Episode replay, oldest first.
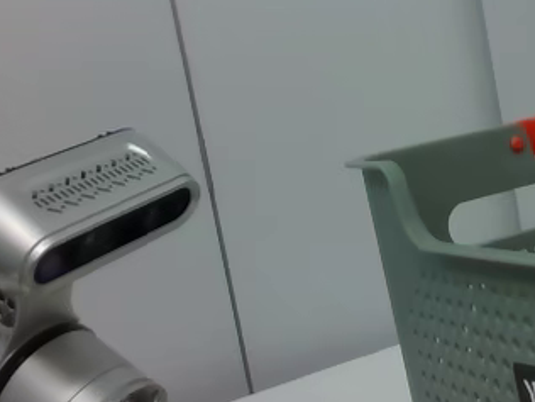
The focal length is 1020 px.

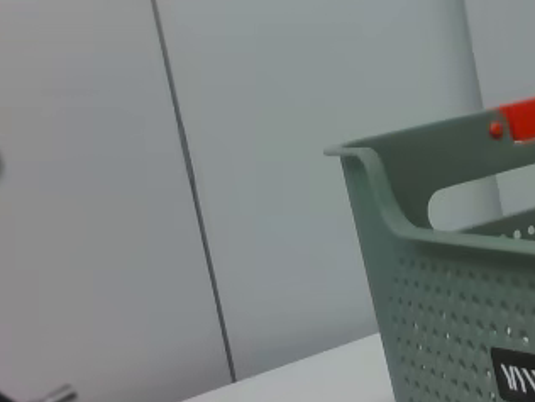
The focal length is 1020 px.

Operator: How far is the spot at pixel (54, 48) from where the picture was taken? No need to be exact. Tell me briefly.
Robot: I'd estimate 829 mm.
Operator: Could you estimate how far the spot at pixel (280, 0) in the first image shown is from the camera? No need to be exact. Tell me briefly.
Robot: Estimated at 876 mm.
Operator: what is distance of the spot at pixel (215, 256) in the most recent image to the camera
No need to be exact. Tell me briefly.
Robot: Maybe 884 mm.
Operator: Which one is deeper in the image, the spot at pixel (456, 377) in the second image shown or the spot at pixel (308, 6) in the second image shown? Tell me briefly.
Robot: The spot at pixel (308, 6) in the second image shown is more distant.
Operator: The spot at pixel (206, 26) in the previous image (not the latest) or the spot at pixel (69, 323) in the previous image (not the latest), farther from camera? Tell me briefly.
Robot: It's the spot at pixel (206, 26) in the previous image (not the latest).
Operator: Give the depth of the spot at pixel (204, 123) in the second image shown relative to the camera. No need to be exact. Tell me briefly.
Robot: That's 871 mm.
